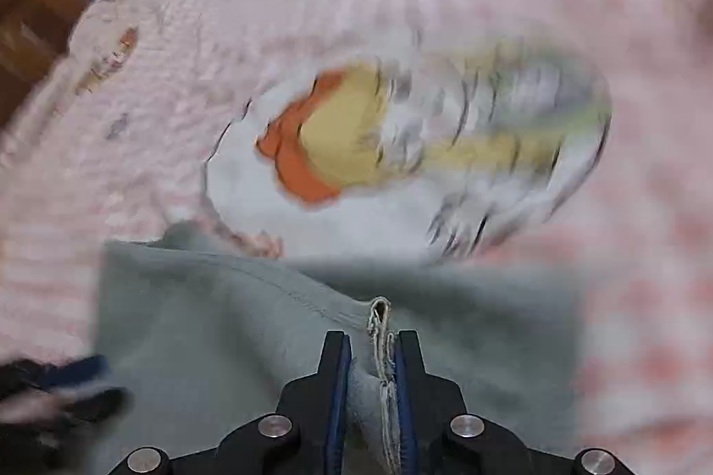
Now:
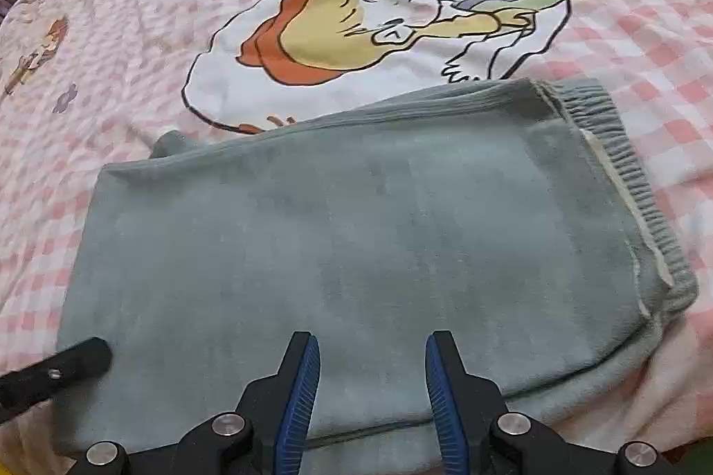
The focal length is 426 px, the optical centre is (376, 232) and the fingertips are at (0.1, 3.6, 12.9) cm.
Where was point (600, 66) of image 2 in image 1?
[603, 247]
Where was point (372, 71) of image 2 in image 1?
[368, 198]
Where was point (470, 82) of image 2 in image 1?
[449, 252]
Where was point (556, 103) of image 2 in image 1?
[509, 321]
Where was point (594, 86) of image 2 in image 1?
[570, 297]
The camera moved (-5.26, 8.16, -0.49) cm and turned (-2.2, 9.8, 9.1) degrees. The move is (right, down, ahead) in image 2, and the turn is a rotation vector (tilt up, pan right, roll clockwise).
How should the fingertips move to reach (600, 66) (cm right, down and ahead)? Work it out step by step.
In image 1: (603, 247)
Lens distortion: too large to triangulate
Estimated depth ≈ 21.3 cm
Right of the camera ≈ 13.3 cm
Down from the camera ≈ -9.8 cm
Offset = (right, down, depth) - fingertips = (13.3, -9.8, 21.3) - (0.1, 3.6, 12.9) = (13.2, -13.4, 8.4) cm
Between the fingers? no
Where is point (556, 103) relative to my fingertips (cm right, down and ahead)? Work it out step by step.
In image 1: (509, 321)
Lens distortion: too large to triangulate
Estimated depth ≈ 17.9 cm
Right of the camera ≈ 8.4 cm
Down from the camera ≈ -6.0 cm
Offset = (right, down, depth) - fingertips = (8.4, -6.0, 17.9) - (0.1, 3.6, 12.9) = (8.3, -9.6, 5.0) cm
Between the fingers? no
